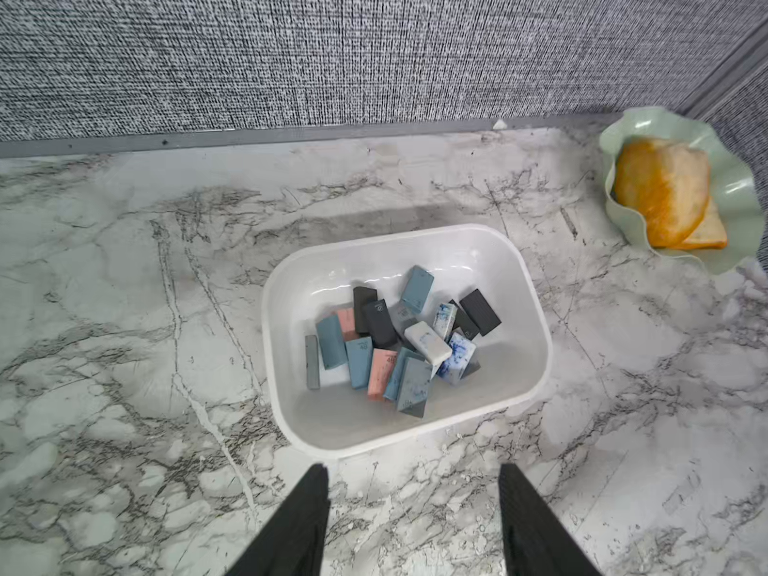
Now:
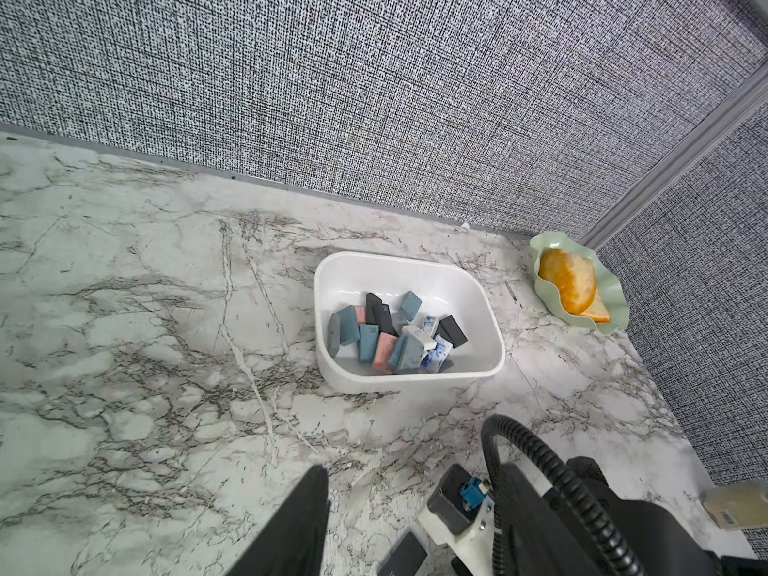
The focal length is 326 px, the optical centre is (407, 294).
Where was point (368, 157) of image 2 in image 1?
[334, 59]
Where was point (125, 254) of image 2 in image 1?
[43, 306]
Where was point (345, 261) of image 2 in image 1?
[304, 262]
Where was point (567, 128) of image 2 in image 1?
out of view
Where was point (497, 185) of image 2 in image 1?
[546, 46]
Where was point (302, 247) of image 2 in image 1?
[264, 232]
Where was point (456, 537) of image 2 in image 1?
out of view
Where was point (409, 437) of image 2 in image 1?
[424, 475]
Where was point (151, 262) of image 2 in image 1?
[77, 308]
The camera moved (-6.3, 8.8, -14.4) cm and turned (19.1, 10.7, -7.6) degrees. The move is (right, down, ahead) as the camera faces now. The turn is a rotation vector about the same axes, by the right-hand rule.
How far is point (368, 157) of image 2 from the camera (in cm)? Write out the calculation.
Same point in image 1: (334, 59)
Lens distortion: small, but non-square pixels can throw off triangulation
Estimated depth ≈ 54.6 cm
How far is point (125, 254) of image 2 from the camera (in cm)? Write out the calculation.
Same point in image 1: (43, 306)
Lens distortion: small
Without the rotation = (43, 306) rotated by (-19.1, -10.7, 7.6) degrees = (-166, 368)
Shift in x = -166 − 125 = -291 px
Pixels from centre = -166 − 407 = -573 px
Depth = (focal length × move right − pixels from centre × move ahead) ÷ shift = (326 × (-6.3) − (-573) × (-14.4)) ÷ (-291) = (-2053.8 − 8251.2) ÷ (-291) = -10305 ÷ (-291) = 35.4 cm
